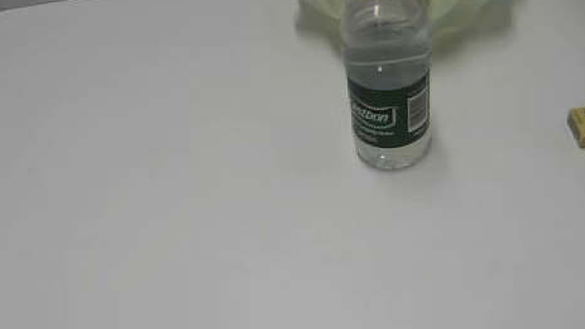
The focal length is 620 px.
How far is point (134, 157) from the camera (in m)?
0.498
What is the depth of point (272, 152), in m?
0.488
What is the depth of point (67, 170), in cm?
49.5
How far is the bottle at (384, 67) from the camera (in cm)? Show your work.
Real size ≈ 5.4 cm
Endpoints: (346, 67), (428, 67)
Apparent size = 428 - 346 = 82 px
Distance from the camera = focal length × real size / apparent size = 620 × 5.4 / 82 = 40.8 cm
